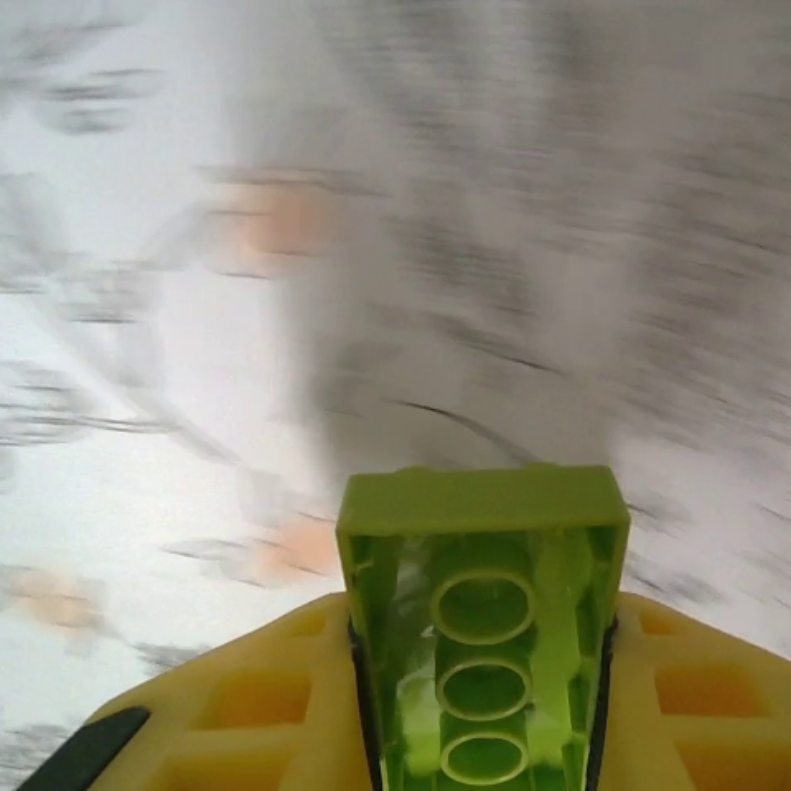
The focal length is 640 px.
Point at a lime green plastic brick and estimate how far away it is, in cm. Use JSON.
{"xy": [483, 572], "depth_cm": 7.4}
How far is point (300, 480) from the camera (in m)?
0.110
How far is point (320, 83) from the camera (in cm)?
8.7
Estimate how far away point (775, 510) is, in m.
0.137
